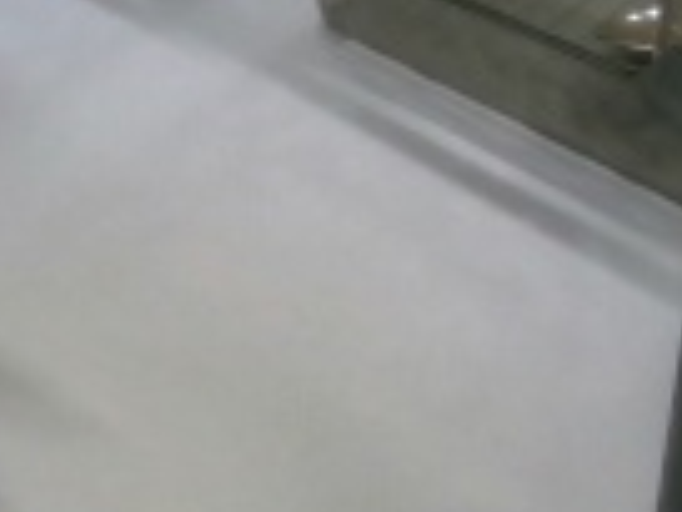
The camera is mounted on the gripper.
> Determine whether the spot at <107, 203> or the spot at <208, 2> is closer to the camera.
1. the spot at <208, 2>
2. the spot at <107, 203>
2
> camera to the spot at <519, 32> distance pls
1. 51 centimetres
2. 26 centimetres
3. 13 centimetres
4. 7 centimetres
2
> How much distance separates the camera from the spot at <408, 97>?
1. 245 centimetres
2. 121 centimetres
3. 60 centimetres
4. 30 centimetres
4
> What's the camera depth reading for the spot at <87, 52>?
1. 8 centimetres
2. 33 centimetres
3. 16 centimetres
2
> Out of the spot at <634, 57> and the spot at <313, 117>, which one is the farther away?
1. the spot at <634, 57>
2. the spot at <313, 117>
2
